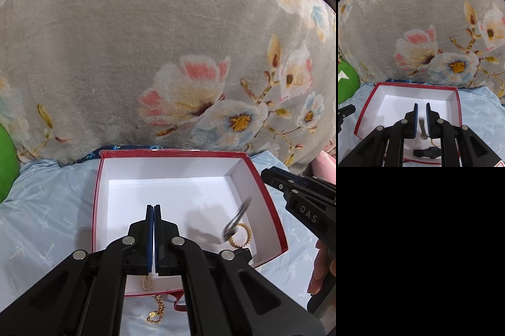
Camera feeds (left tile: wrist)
measured depth of the point at (33, 161): 13.5 in
lens-to-sheet at pixel (32, 233) distance: 8.7 in
the point at (149, 34)-to-point at (147, 181) depth gap: 6.8 in
3D dist the box at pixel (264, 192) to the sheet at pixel (32, 233): 19.8 in
depth gap the point at (190, 108) vs the point at (50, 81): 4.7 in
farther from viewpoint the box at pixel (264, 192) vs the point at (36, 67): the box at pixel (264, 192)
depth of the point at (200, 81): 10.9 in
the point at (149, 34) distance from the point at (190, 108): 7.1 in
